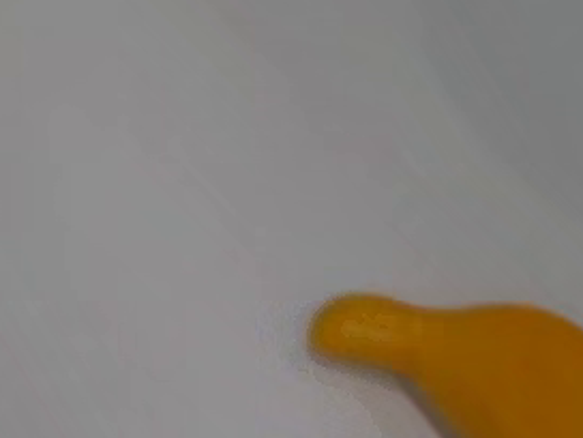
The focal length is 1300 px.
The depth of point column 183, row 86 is 34.8 cm.
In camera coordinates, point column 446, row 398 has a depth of 28.8 cm.
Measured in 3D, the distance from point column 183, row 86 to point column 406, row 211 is 7.0 cm.
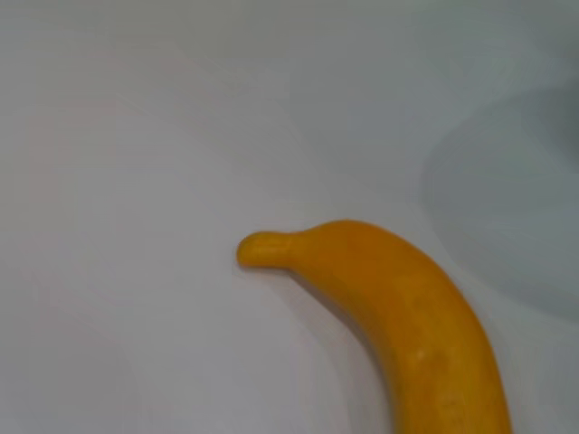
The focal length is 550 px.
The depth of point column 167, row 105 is 29.8 cm.
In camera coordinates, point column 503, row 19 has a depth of 32.3 cm.
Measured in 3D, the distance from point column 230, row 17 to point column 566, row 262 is 23.0 cm.
